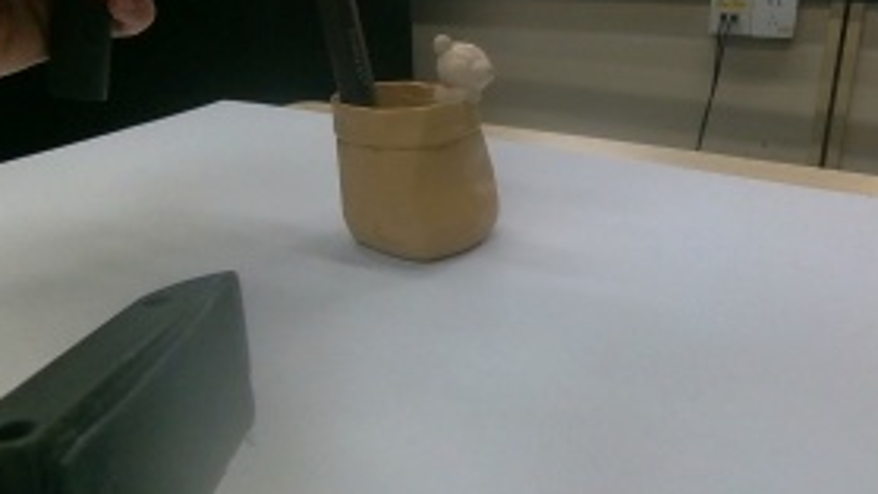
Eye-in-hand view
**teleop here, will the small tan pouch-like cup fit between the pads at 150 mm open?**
yep

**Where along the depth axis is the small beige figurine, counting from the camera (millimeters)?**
331 mm

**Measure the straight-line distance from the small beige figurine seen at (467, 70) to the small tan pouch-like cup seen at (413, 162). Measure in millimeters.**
52 mm

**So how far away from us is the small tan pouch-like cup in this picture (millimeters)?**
327 mm

